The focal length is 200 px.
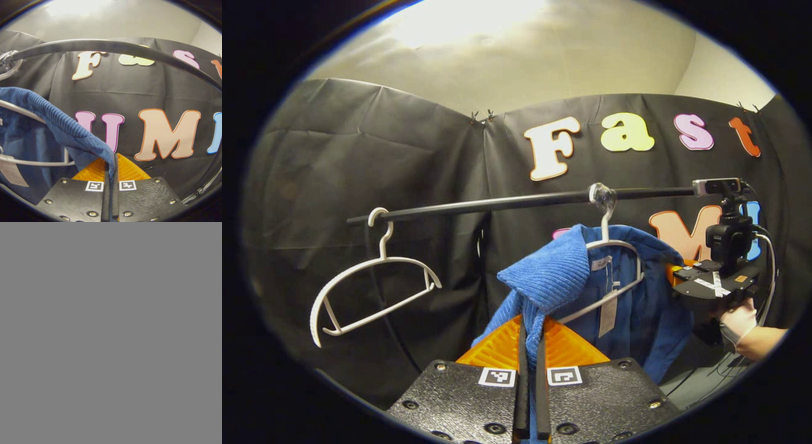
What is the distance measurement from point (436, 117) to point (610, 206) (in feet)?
2.731

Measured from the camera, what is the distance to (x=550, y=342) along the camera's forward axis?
0.310 ft

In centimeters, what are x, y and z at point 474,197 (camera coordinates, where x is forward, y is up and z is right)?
(84.4, 12.4, -18.6)

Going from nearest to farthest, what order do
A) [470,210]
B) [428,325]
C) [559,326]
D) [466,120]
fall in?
1. [559,326]
2. [470,210]
3. [428,325]
4. [466,120]

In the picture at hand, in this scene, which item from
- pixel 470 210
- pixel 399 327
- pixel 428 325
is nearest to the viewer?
pixel 470 210

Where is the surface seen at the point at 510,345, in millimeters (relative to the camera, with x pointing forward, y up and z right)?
(93, -80, -5)

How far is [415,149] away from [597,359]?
0.779 meters

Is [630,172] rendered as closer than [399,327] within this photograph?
No

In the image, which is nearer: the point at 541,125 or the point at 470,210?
the point at 470,210

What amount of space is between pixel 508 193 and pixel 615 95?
76.5 centimetres

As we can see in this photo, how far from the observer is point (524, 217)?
83.4 centimetres

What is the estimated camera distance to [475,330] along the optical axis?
723 mm

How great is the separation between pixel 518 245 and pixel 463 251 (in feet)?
0.760

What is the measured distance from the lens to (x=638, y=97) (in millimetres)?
620

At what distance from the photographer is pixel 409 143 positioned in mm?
584

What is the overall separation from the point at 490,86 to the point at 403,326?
1462mm

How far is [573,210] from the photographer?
74.4 centimetres

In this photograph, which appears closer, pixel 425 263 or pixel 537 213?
pixel 425 263

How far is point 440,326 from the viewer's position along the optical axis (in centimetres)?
58.8

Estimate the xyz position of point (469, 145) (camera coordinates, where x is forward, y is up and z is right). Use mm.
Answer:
(876, 418, -241)

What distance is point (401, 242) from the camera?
0.549 m

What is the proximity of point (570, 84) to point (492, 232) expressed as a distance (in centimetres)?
101.9

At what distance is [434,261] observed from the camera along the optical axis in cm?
65.2
